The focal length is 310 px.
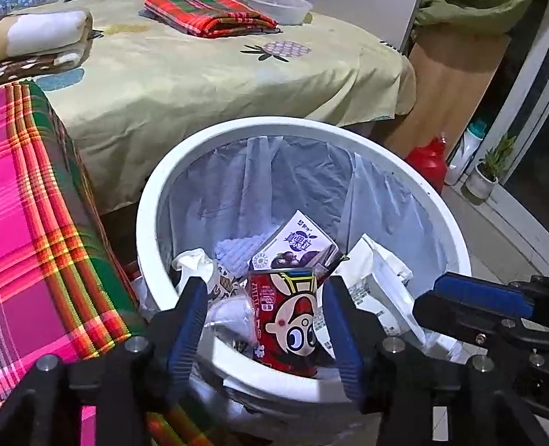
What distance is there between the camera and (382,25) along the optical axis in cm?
82.3

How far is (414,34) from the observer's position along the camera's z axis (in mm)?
795

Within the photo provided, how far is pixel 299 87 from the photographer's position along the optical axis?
1.906 ft

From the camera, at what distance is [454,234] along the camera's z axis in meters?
0.221

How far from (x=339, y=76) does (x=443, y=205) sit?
1.697ft

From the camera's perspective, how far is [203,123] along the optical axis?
482mm

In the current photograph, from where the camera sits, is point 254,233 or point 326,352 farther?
point 254,233

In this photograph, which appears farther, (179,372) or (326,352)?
(326,352)

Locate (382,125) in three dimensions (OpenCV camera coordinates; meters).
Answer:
(0.380, -0.334, 1.012)

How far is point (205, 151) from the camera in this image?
0.786 feet

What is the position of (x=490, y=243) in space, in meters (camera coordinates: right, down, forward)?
(0.748, 0.082, 0.898)

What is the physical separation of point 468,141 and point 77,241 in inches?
40.96

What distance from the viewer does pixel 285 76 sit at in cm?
55.7

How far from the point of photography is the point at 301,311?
0.685 feet

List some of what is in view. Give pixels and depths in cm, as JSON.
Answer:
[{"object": "folded red plaid cloth", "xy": [212, 13], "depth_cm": 60.0}, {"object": "red cartoon can", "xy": [285, 325], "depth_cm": 20.5}, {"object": "purple milk carton", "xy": [298, 244], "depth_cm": 26.9}, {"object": "plastic bowl", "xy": [277, 6], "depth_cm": 80.0}, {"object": "white bin", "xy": [298, 125], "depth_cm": 27.8}, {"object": "yellow sheet", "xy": [192, 76], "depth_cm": 47.3}]

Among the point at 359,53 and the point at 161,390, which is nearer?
the point at 161,390

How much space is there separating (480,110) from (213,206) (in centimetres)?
98.8

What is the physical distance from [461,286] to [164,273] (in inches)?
6.13
